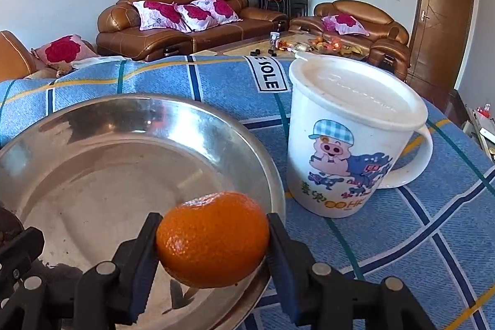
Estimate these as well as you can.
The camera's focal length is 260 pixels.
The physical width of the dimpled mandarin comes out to 44 millimeters.
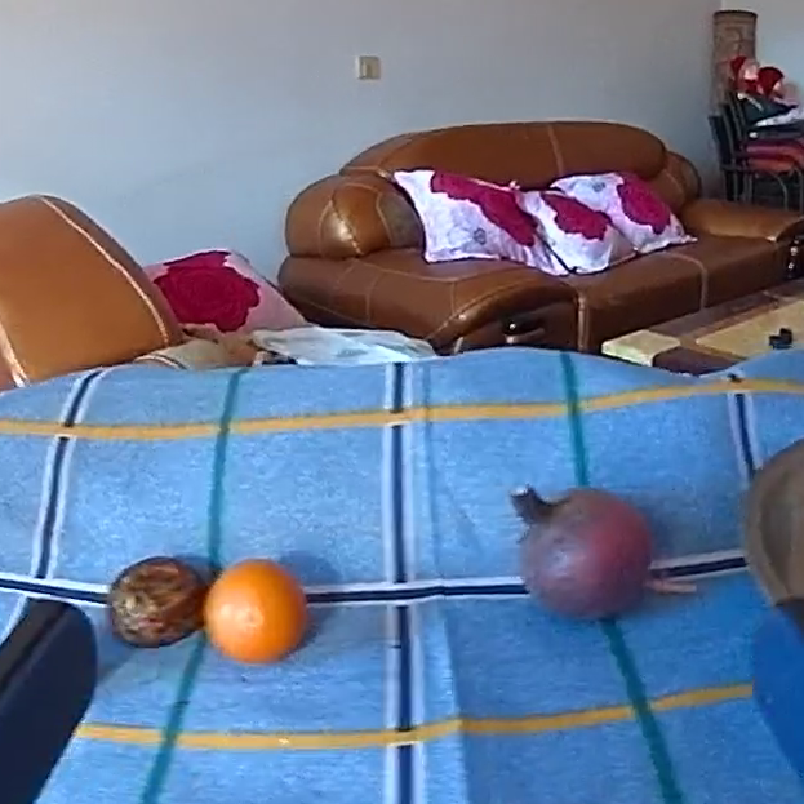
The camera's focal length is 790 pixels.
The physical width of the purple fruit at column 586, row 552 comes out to 50 millimeters.
